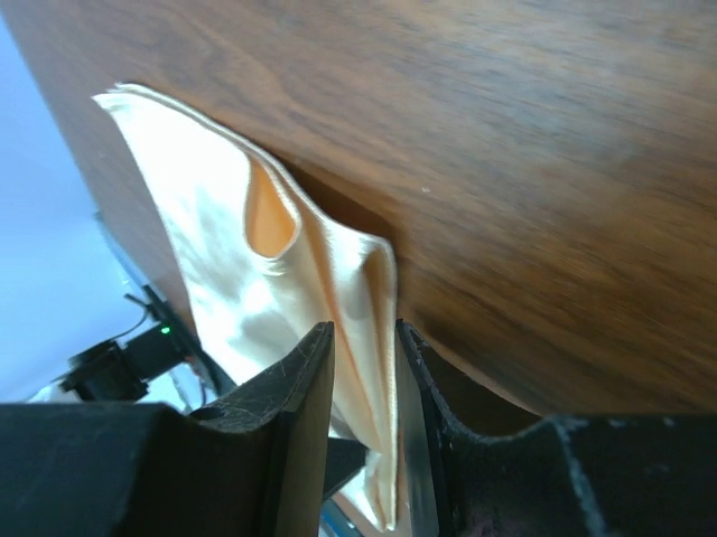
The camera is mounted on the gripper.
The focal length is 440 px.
- Give me the range from the camera to pixel (106, 53). Answer in centimeters. Tell me briefly.
- I'd estimate 26.9 cm.
- the camera and pixel (57, 328) less than 100 cm apart? True or false?
- True.
- Estimate, in the real 3D scene, the distance from pixel (57, 328) to pixel (352, 248). Answer in centimeters. Tell me briefly.
- Straight line: 86.2 cm.
